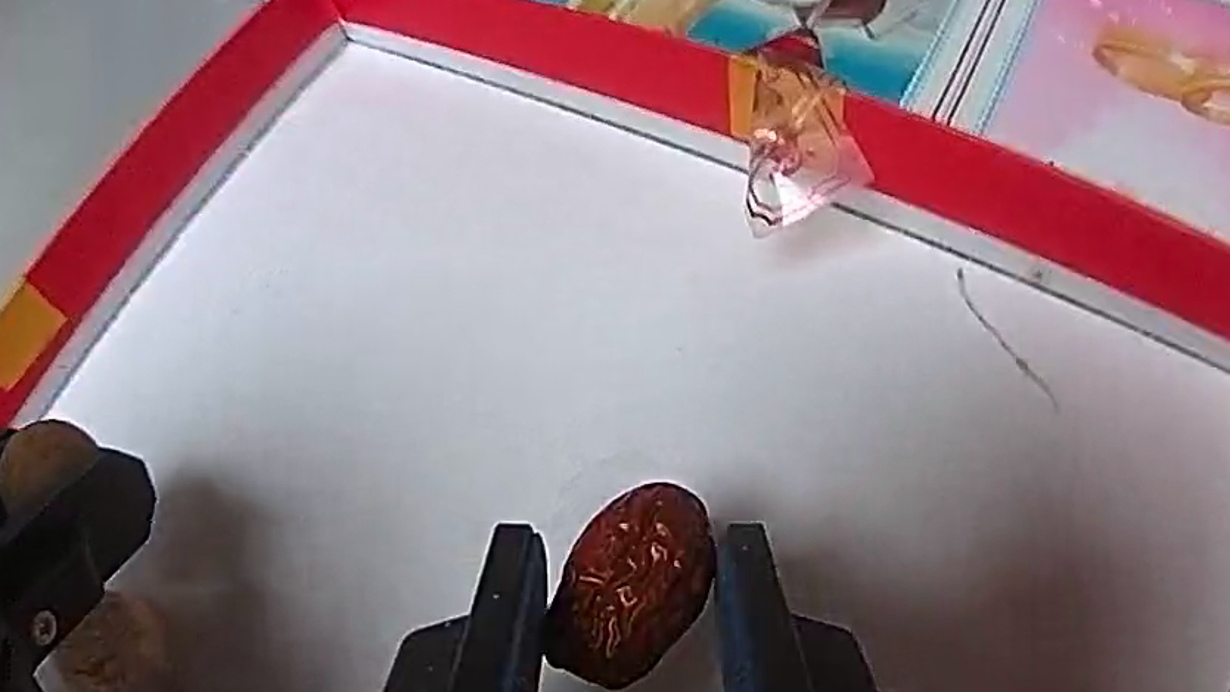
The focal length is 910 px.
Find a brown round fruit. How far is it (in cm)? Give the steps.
Location: (634, 585)
Opposite edges: (590, 680), (678, 486)
Apparent span = √((678 - 590)² + (680 - 486)²) = 213 px
Physical span ≈ 2.9 cm
Distance = focal length · physical span / apparent span = 910 · 2.9 / 213 = 12.4 cm
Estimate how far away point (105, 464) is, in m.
0.129
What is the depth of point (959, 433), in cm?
15.0
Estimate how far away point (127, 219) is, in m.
0.200
